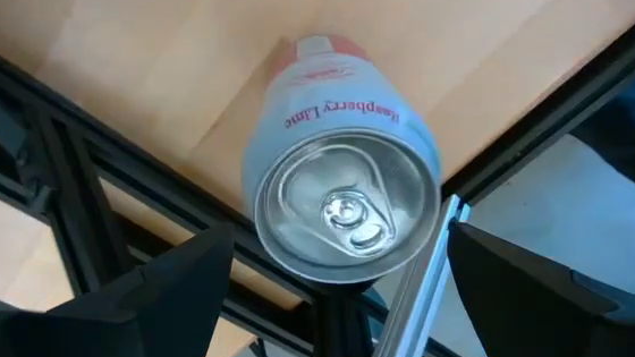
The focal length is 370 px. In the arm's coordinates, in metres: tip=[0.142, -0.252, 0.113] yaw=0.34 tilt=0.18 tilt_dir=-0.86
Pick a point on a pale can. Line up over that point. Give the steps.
Pale can: at (340, 170)
Spot straight below the gripper: (333, 217)
Gap right in the picture ≈ 0.003 m
Gap up in the picture ≈ 0.015 m
Picture right, in the arm's axes = (cos(yaw), sin(yaw)) = (cos(0.34), sin(0.34)) = (0.943, 0.333)
Picture up, in the arm's axes = (-sin(yaw), cos(yaw)) = (-0.333, 0.943)
Move = gap right × picture right + gap up × picture up = 0.003 × (0.943, 0.333) + 0.015 × (-0.333, 0.943) = (-0.002, 0.015) m
New position = tip + move = (0.142, -0.252) + (-0.002, 0.015) = (0.140, -0.237) m
Length of the move = √((-0.002)² + 0.015²) = 0.015 m
Lined up before moving (within 0.02 m)? 0.015 < 0.02, so yes
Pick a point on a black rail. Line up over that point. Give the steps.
Black rail: at (74, 193)
Spot straight below the gripper: (333, 217)
Gap right in the picture ≈ -0.118 m
Gap up in the picture ≈ -0.025 m, ignoring height (the point only appears above the landing spot because of the viewpoint)
Picture right, in the arm's axes = (cos(yaw), sin(yaw)) = (cos(0.34), sin(0.34)) = (0.943, 0.333)
Picture up, in the arm's axes = (-sin(yaw), cos(yaw)) = (-0.333, 0.943)
Move = gap right × picture right + gap up × picture up = -0.118 × (0.943, 0.333) + (-0.025) × (-0.333, 0.943) = (-0.103, -0.063) m
New position = tip + move = (0.142, -0.252) + (-0.103, -0.063) = (0.039, -0.315) m
Length of the move = √((-0.103)² + (-0.063)²) = 0.121 m
Lined up before moving (within 0.02 m)? 0.121 ≥ 0.02, so no
